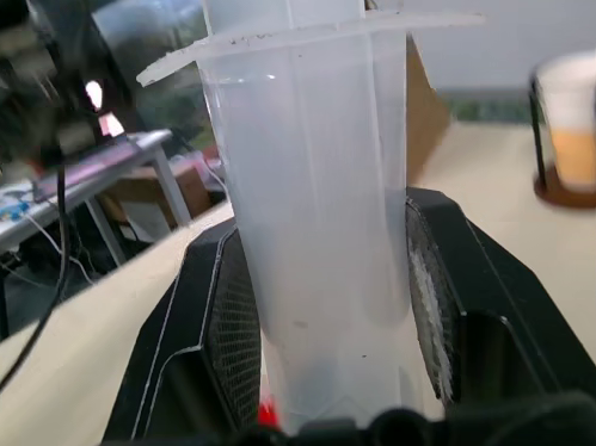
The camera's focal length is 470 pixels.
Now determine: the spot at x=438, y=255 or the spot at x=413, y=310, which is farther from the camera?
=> the spot at x=413, y=310
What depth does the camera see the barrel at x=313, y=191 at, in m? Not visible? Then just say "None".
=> 0.08 m
